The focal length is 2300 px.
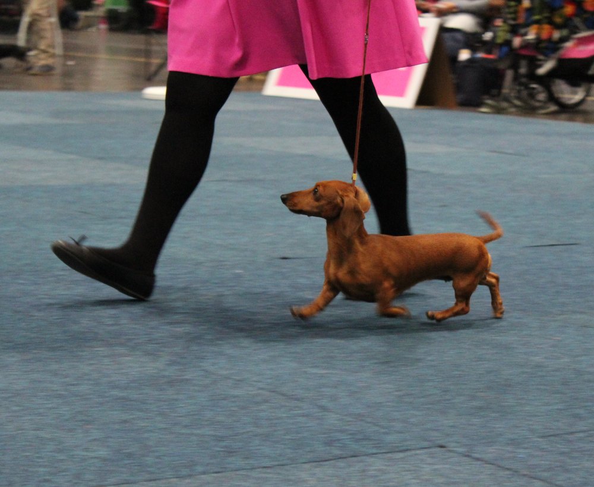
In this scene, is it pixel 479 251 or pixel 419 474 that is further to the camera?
pixel 479 251

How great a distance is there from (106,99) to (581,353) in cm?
1515

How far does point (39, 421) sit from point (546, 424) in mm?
950

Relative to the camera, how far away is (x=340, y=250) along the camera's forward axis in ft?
18.4

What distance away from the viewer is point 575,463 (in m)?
3.92

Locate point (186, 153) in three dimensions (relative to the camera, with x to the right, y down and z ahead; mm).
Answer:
(-288, -236, 5996)

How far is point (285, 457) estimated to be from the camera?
3.89 metres

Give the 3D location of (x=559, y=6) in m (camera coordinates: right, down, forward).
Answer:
(2.25, -2.03, 19.70)

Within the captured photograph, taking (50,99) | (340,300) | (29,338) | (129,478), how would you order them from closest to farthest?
(129,478)
(29,338)
(340,300)
(50,99)

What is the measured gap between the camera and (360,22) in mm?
6074

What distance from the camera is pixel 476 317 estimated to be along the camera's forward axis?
20.1 feet

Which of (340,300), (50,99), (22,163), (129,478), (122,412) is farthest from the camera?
(50,99)

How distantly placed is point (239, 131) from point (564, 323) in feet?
32.5

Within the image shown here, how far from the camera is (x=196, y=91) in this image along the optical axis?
5.88m

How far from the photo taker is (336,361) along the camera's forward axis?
5113 millimetres

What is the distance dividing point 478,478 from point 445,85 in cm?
1691

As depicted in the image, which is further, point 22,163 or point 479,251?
point 22,163

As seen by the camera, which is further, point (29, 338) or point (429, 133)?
point (429, 133)

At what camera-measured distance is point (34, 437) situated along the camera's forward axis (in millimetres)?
4016

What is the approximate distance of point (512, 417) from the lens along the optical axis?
14.5 feet

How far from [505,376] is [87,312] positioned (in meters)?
1.41

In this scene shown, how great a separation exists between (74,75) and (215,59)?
2034 cm

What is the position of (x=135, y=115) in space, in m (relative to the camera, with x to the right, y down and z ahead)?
(-1.23, -0.97, 17.39)
